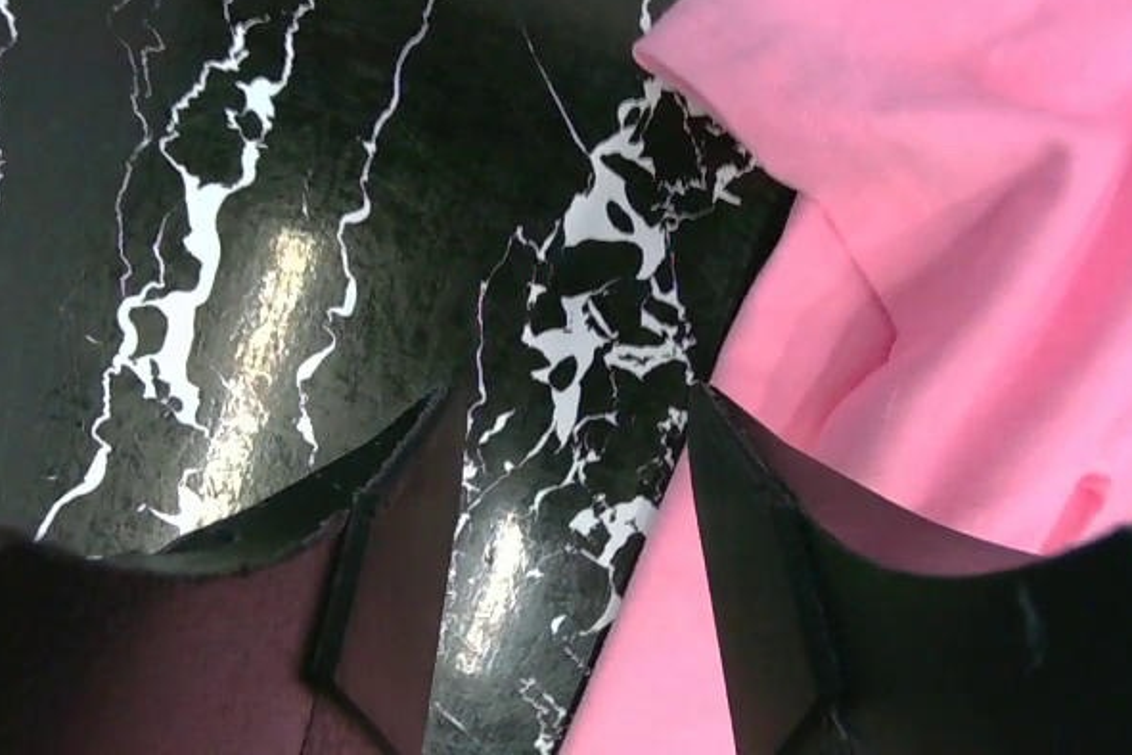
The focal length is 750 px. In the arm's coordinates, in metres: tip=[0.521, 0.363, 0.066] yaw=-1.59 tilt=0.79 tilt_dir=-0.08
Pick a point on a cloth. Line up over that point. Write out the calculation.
Cloth: at (950, 60)
Spot straight below the gripper: (565, 363)
Offset right in the image ≈ 0.094 m
Offset up in the image ≈ 0.075 m
Image right, in the arm's axes = (cos(yaw), sin(yaw)) = (cos(-1.59), sin(-1.59)) = (-0.019, -1.000)
Image up, in the arm's axes = (-sin(yaw), cos(yaw)) = (1.000, -0.019)
Move = offset right · image right + offset up · image up = 0.094 · (-0.019, -1.000) + 0.075 · (1.000, -0.019) = (0.073, -0.095) m
Goal = tip + move = (0.521, 0.363) + (0.073, -0.095) = (0.594, 0.268) m
Distance to move = √(0.073² + (-0.095)²) = 0.120 m
Lined up before moving (within 0.02 m)? 0.120 ≥ 0.02, so no
